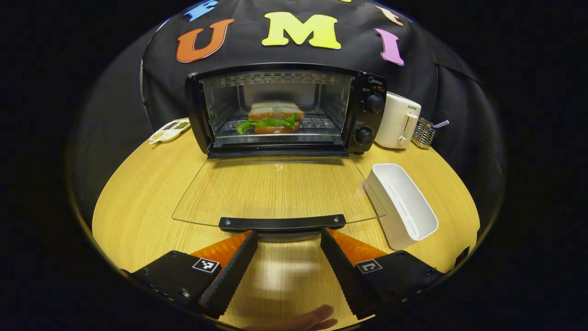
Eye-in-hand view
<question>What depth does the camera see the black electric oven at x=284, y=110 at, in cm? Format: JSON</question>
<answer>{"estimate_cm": 24.2}</answer>
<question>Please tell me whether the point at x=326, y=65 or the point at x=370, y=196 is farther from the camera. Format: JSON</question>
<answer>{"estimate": "point at x=370, y=196"}</answer>
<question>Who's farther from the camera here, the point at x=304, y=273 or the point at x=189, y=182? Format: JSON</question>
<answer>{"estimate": "point at x=189, y=182"}</answer>
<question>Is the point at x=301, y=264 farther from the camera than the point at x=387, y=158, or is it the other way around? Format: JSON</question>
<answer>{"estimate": "point at x=387, y=158"}</answer>
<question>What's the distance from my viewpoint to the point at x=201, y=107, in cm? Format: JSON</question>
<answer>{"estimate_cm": 18.6}</answer>
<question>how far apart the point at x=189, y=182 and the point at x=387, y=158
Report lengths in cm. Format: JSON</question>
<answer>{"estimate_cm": 40.7}</answer>
